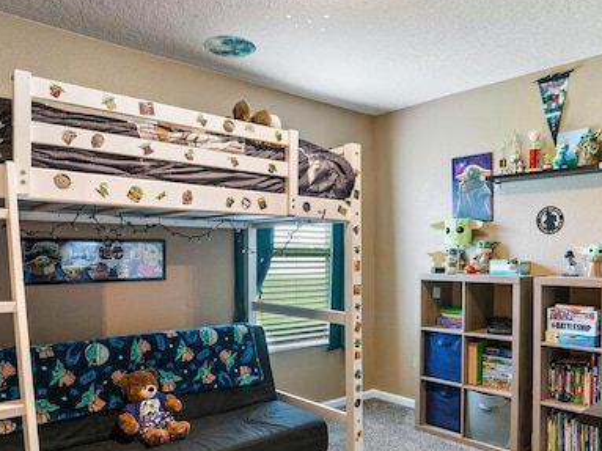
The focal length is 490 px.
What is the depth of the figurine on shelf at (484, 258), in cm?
357.2
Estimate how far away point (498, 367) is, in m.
3.334
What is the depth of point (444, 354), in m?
3.534
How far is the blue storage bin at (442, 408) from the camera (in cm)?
356.2
